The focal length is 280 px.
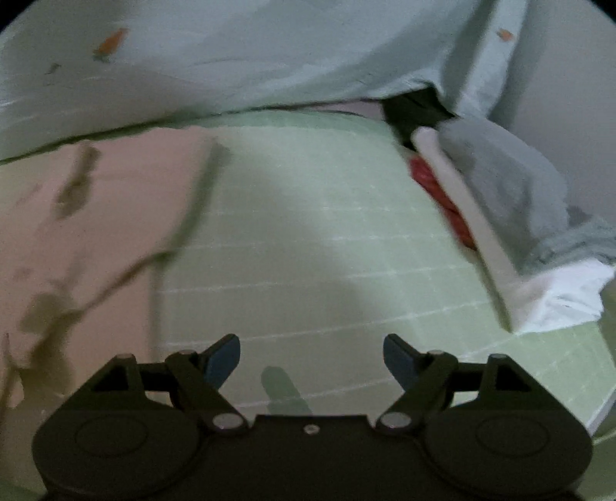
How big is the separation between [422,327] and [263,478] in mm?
196

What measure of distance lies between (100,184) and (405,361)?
36.2 centimetres

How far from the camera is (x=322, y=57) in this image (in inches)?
14.98

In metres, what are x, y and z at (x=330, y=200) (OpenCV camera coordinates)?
(0.020, -0.073, 0.307)

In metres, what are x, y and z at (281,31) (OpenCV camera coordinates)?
(-0.045, -0.345, 0.318)

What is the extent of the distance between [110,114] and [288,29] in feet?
1.032

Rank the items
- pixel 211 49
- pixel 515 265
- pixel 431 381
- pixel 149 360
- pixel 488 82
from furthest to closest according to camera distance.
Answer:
pixel 488 82
pixel 211 49
pixel 515 265
pixel 149 360
pixel 431 381

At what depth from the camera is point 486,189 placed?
9.75 inches

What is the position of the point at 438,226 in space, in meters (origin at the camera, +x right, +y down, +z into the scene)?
(0.141, -0.048, 0.304)

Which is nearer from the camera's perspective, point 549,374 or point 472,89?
point 549,374

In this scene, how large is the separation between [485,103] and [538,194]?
13.52 inches

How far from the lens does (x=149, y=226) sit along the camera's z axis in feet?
0.789

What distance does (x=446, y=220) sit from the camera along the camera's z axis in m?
0.315

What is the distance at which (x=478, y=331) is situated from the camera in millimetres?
213

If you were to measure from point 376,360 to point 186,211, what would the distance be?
217 mm

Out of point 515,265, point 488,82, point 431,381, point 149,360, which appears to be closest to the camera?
point 431,381

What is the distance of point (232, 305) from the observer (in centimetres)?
20.5

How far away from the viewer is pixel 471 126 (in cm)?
28.7

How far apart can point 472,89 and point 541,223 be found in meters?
0.359

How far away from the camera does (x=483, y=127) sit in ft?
0.924

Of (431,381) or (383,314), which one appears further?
(383,314)

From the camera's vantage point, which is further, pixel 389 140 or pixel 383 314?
pixel 389 140

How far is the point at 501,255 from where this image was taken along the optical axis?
229mm
